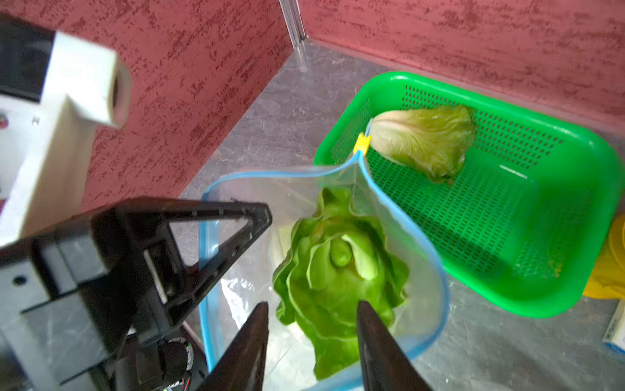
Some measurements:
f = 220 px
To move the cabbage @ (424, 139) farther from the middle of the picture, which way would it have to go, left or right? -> right
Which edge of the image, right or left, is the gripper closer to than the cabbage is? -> left
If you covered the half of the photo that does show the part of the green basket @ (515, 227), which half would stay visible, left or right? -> left
